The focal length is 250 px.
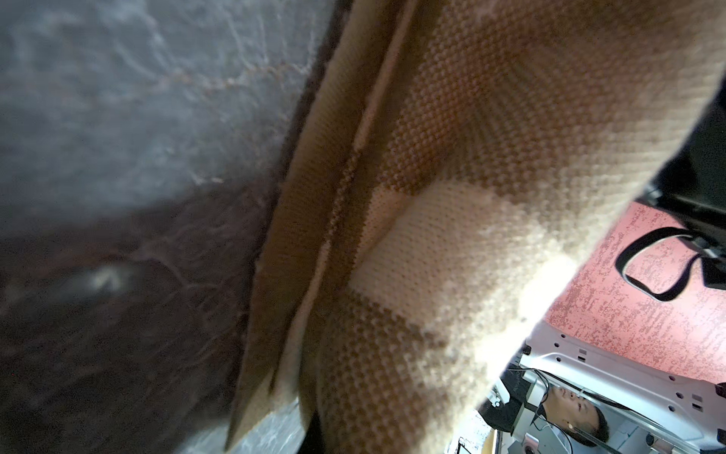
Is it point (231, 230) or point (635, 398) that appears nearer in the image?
point (231, 230)

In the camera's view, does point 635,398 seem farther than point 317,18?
Yes

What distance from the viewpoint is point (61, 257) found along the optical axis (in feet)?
0.129

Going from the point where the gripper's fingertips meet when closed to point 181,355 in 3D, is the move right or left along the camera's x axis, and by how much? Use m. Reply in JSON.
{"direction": "left", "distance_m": 0.044}

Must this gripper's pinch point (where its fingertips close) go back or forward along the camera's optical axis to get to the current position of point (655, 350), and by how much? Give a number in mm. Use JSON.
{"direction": "forward", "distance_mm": 497}

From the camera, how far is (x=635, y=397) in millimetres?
320

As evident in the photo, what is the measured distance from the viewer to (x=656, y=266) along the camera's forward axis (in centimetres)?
55.0

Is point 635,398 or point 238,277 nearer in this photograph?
point 238,277

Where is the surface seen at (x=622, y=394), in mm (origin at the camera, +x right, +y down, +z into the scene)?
(337, 204, 326)

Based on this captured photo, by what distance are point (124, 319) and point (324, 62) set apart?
0.071 metres

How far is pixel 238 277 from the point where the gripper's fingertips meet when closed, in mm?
56

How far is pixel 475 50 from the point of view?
2.66 inches

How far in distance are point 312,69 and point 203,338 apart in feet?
0.235

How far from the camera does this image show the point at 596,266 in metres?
0.606

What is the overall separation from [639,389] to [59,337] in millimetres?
520

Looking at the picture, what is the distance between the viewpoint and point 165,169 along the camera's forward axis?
0.047 meters

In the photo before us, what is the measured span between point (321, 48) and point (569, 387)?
506 mm

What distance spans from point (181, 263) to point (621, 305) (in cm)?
87.2

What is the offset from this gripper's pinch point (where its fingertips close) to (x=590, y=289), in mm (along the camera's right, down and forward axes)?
(565, 98, 528)

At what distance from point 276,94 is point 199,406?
0.270 ft

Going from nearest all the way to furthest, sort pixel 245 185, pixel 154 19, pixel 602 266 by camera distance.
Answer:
pixel 154 19
pixel 245 185
pixel 602 266

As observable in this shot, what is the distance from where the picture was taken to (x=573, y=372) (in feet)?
1.160

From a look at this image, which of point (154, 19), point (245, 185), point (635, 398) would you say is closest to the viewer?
point (154, 19)

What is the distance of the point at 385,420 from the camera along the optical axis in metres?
0.060

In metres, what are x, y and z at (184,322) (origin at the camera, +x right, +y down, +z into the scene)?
(-0.042, 0.022, 0.060)

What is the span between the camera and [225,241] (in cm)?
6.2

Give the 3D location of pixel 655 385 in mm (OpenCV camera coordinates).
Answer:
(371, 190, 319)
